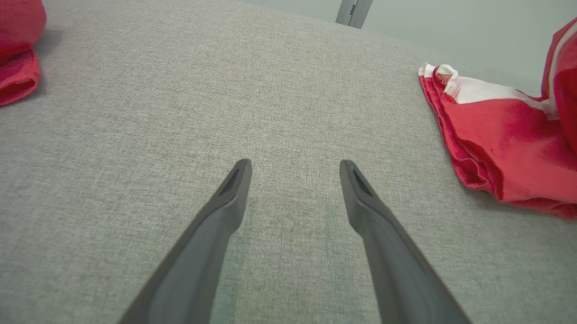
(1) I need the actual distance from the point at [180, 196] to the point at [373, 57], not the on-screen one.
Solution: 246 mm
(2) How far off is the point at [58, 63] from the point at [293, 276]?
Solution: 230 mm
(3) Distance from camera to the point at [58, 63] minus distance to the point at [293, 276]: what is it?
Solution: 52 mm
